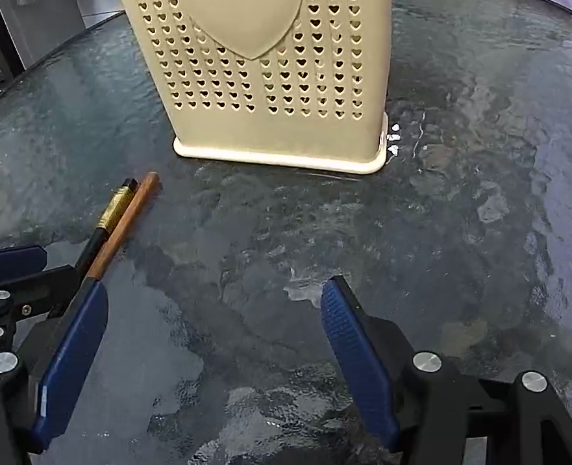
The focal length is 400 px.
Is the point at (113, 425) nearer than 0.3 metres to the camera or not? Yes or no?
yes

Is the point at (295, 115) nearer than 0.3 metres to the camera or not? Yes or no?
yes

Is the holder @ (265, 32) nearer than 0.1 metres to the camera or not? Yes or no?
no

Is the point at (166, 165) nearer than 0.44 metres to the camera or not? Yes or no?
yes

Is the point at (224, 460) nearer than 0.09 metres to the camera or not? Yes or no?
no

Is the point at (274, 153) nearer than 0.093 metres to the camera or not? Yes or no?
no

